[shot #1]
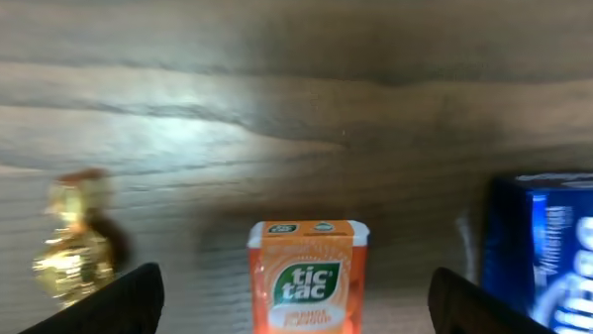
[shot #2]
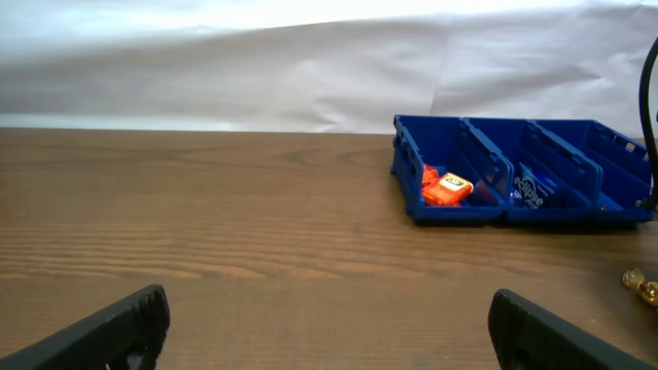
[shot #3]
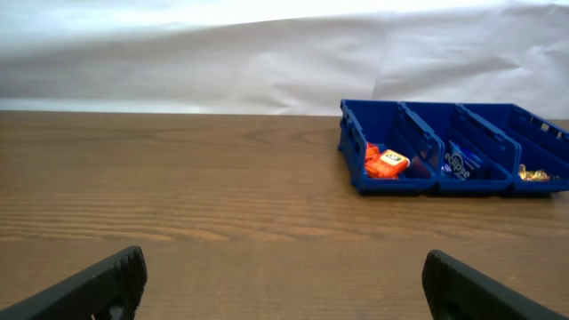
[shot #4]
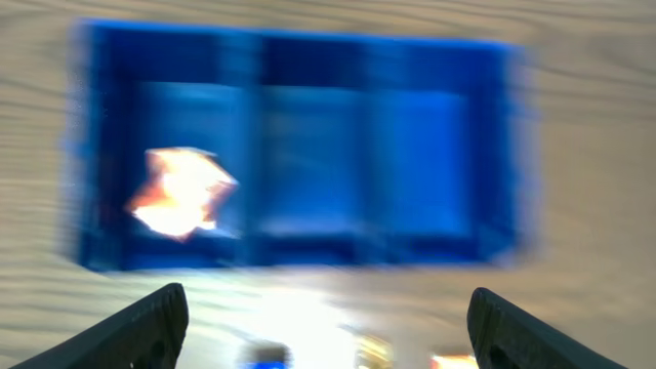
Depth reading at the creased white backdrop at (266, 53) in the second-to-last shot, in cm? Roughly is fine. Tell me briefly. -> 55cm from the camera.
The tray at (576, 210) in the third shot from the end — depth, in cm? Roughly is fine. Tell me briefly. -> Close to 37cm.
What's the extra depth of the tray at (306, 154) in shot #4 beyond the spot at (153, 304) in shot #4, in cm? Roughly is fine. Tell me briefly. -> 21cm behind.
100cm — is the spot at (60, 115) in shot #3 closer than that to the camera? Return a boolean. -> true
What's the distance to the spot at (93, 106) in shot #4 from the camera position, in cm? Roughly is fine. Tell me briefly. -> Estimated at 21cm.
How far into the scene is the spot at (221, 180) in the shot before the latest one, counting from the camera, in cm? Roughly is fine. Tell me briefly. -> 42cm from the camera.
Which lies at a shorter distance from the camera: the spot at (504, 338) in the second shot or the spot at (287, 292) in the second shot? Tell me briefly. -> The spot at (504, 338) in the second shot sits closer.
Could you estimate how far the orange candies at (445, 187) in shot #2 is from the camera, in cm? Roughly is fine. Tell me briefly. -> It's 41cm away.
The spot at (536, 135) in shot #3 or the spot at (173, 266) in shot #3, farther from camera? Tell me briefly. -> I think the spot at (536, 135) in shot #3.
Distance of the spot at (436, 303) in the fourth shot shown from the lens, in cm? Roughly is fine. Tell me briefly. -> Roughly 30cm.
